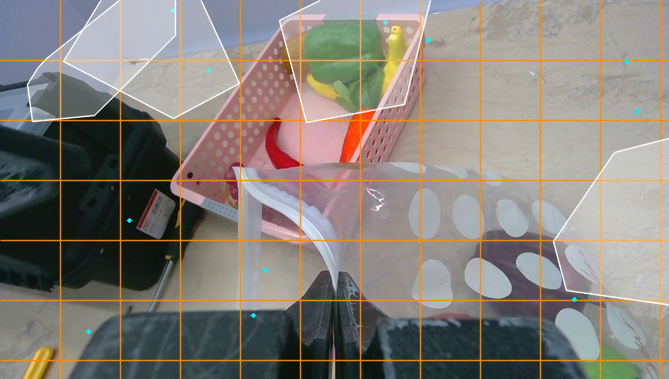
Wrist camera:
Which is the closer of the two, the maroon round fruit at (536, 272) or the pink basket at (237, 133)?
The maroon round fruit.
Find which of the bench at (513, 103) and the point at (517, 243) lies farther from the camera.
The bench at (513, 103).
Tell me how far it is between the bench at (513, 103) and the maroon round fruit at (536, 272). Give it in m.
0.219 metres.
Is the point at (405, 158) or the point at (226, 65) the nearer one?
The point at (405, 158).
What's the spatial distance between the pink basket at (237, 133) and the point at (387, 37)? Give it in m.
0.226 metres.
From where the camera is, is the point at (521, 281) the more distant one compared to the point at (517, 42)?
No.
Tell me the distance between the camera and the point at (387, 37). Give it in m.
0.419 metres.
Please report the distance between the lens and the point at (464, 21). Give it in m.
0.479 metres.
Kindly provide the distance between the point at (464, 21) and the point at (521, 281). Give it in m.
0.385 metres.
